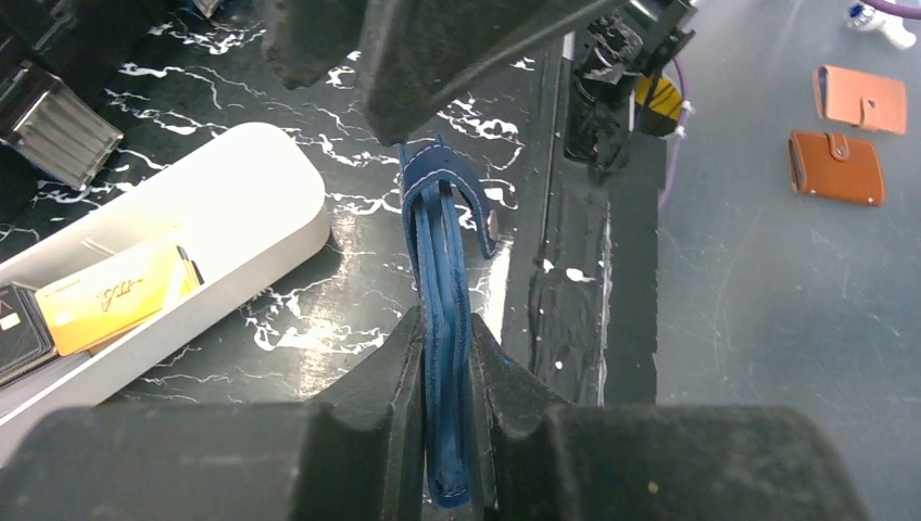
| grip width for the wallet at (835,173) | 11.0 centimeters |
| straight-line distance the white tray at (238,198) to the wallet at (835,173) | 64.7 centimeters |
| farther one between the white tray at (238,198) and the wallet at (835,173) | the wallet |
